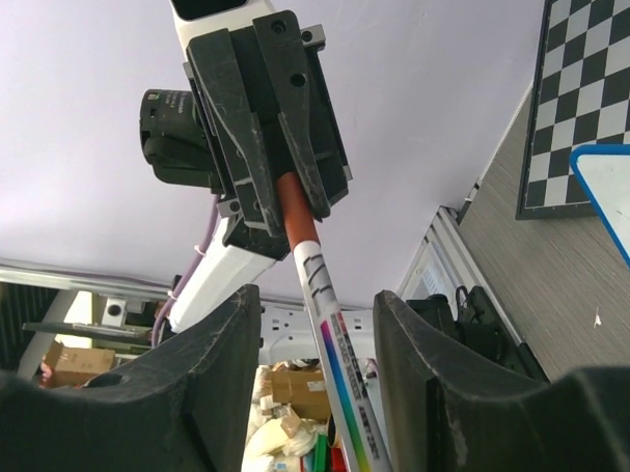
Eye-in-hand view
<question>Estimate the camera's range to point 25,260. Give it in cm. No need to be exact. Just the number.</question>
<answer>85</answer>
<question>the depth at point 457,110? Give it in cm. No need to be exact. Just the number.</question>
<answer>73</answer>
<question>What's the depth of point 366,450 in this frame? Give it in cm. No need to be exact. Just the number.</question>
<answer>11</answer>
<question>I want to know how far point 149,49 is from the camera. Give it in cm. No need to be exact. Just the number.</question>
<answer>65</answer>
<question>Is point 395,81 more in the foreground than point 539,295?</question>
<answer>No</answer>
<question>Report the depth value at point 140,168. Give it in cm. No need to be exact. Just the number.</question>
<answer>75</answer>
<question>If I drew a straight line from point 395,81 to point 140,168, how long would it be? Give it in cm. No need to be exact. Just the number.</question>
<answer>44</answer>
